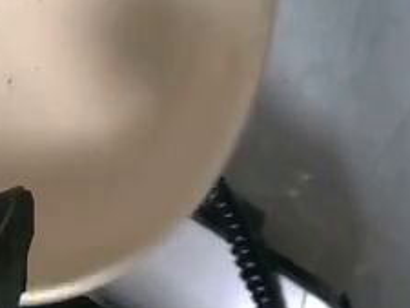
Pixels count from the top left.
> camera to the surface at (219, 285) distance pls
The camera is 43.6 centimetres from the surface at (219, 285).
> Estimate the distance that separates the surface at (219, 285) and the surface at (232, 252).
They're about 2.9 centimetres apart.
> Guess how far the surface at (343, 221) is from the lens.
Approximately 65.7 centimetres.
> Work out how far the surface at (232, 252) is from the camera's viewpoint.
Estimated at 42.7 centimetres.
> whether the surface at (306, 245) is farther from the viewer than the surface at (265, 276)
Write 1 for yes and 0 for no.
1
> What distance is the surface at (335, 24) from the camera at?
66.3 centimetres.
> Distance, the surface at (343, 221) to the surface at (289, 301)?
Straight line: 25.3 centimetres.
